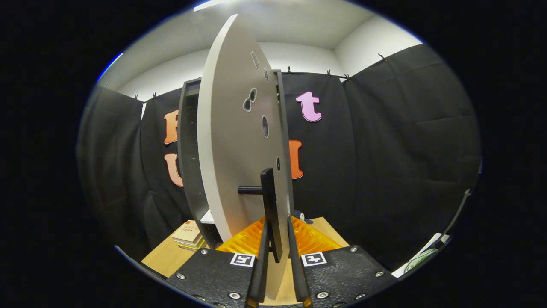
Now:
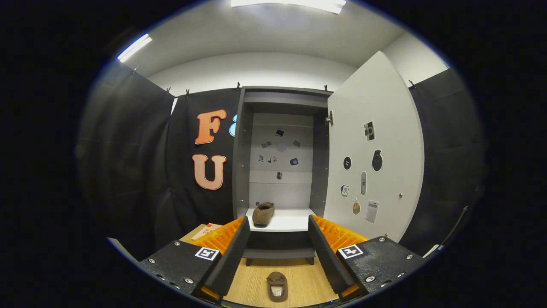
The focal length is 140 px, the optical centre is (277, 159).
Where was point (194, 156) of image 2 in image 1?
[166, 156]
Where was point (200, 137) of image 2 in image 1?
[168, 137]
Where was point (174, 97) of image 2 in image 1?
[143, 103]
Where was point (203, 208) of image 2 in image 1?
[183, 207]
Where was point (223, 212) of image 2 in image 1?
hidden
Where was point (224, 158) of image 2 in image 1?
hidden
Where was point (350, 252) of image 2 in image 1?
on the gripper
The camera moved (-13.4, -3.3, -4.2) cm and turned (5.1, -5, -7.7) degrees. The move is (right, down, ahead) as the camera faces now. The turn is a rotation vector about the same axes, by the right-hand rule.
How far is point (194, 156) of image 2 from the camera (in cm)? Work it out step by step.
Same point in image 1: (166, 156)
Lens distortion: too large to triangulate
Depth ~ 91.6 cm
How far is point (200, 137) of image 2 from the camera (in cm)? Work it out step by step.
Same point in image 1: (168, 137)
Lens distortion: too large to triangulate
Depth ~ 92.6 cm
